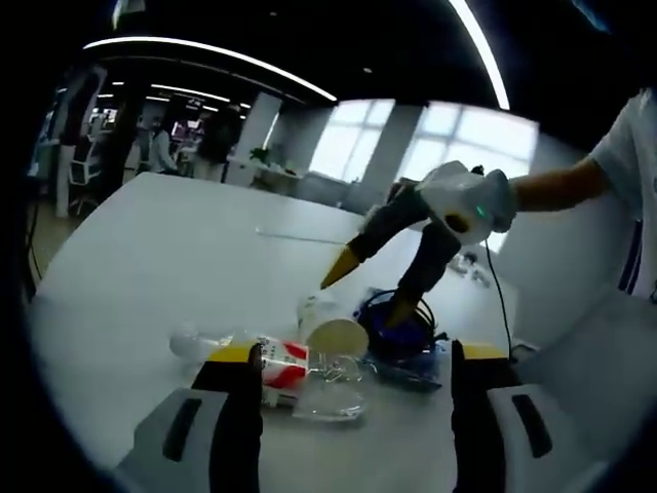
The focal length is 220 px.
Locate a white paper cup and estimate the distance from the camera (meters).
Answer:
[337, 337], 0.189 meters

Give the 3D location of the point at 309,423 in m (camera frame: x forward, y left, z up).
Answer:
(0.141, 0.035, -0.145)

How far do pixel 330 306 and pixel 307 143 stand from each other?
4894 mm

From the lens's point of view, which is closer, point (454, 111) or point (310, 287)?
point (310, 287)

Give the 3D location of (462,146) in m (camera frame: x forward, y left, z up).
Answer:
(2.331, -1.465, 1.386)

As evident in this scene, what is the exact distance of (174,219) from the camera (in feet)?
1.187

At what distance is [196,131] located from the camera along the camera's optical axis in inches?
90.10

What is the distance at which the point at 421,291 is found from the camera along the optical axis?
0.739ft

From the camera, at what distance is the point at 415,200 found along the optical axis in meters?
0.204

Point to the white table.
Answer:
[154,266]

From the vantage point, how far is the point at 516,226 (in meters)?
1.879

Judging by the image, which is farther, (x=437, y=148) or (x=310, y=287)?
(x=437, y=148)

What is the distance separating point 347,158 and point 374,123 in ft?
2.627

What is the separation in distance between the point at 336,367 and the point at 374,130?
149.53 inches

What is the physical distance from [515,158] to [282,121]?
540.0 cm

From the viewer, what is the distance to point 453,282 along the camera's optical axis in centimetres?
78.1

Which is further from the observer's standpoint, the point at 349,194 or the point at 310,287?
the point at 349,194

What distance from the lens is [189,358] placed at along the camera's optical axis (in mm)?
142

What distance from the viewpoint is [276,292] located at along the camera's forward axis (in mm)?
311

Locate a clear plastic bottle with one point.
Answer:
(282, 371)
